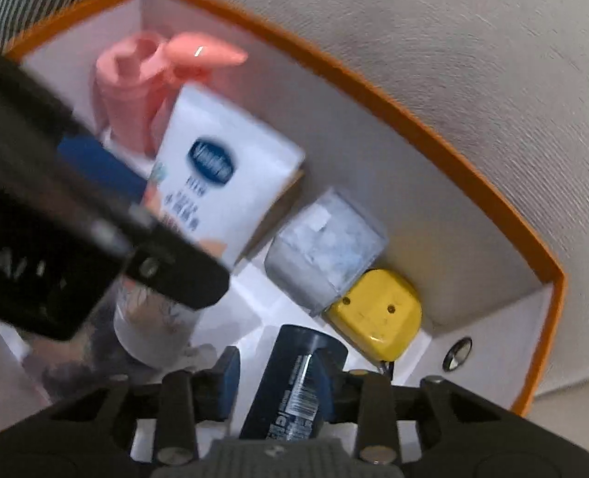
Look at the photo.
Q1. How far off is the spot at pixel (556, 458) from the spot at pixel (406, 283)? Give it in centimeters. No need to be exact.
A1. 15 cm

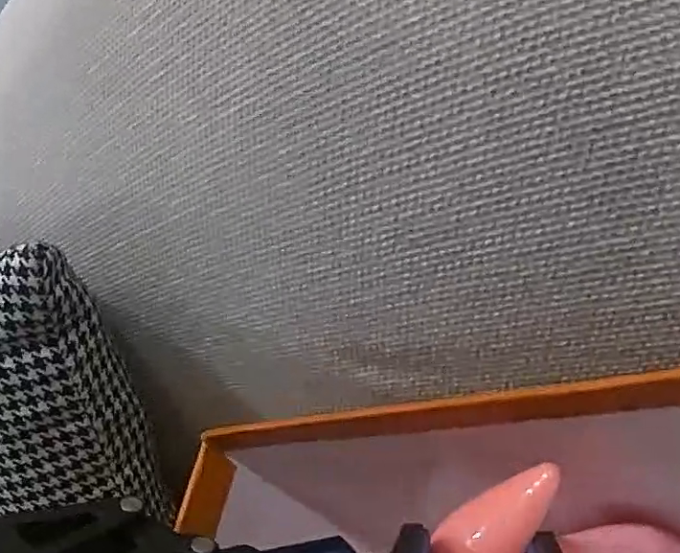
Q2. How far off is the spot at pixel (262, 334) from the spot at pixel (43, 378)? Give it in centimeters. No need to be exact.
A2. 9 cm

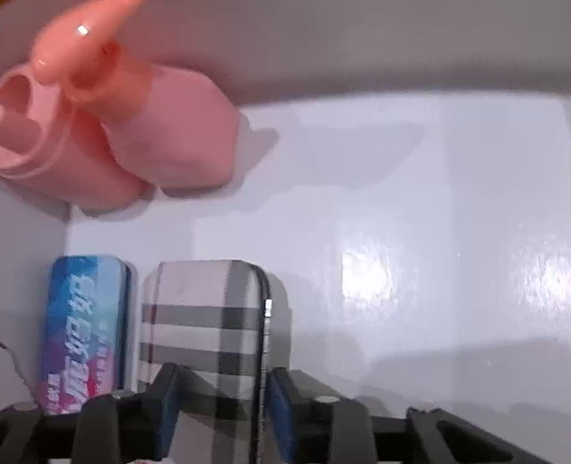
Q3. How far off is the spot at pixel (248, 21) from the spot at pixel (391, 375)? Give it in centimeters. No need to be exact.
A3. 13 cm

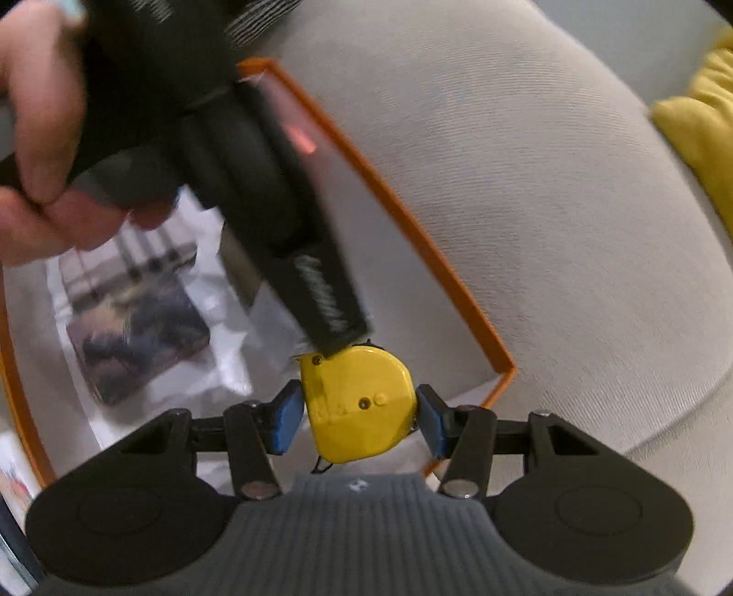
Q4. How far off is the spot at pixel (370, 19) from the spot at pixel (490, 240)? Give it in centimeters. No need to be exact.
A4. 16 cm

